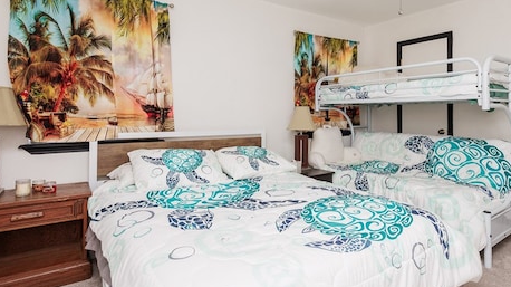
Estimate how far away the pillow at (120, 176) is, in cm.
232.7
